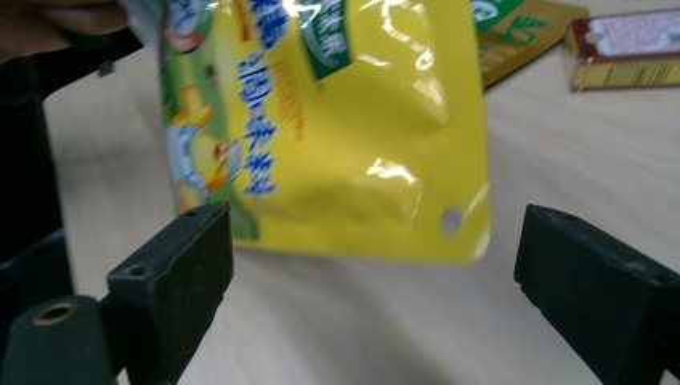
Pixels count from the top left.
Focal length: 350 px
Judging by depth only, is point [464, 287] nearer to the viewer than point [619, 252]? Write 1 for yes and 0 for no. Answer: 0
Tell me whether point [504, 55] is closer to the camera than point [202, 257]. Write 1 for yes and 0 for no. Answer: 0
Any idea how far point [464, 287] is from point [202, 257]? Roughly is fine. Answer: 129 millimeters
Quick one: depth of point [334, 337]? Roughly is fine. Answer: 164 millimeters
depth of point [619, 223]
Roughly is fine. Answer: 167 millimeters
Could you estimate how far point [510, 161] is from the camera? Roughly is fine. Answer: 208 millimeters
Now find how far point [504, 55] is from point [619, 223]. Roughly is fine. Answer: 161 millimeters
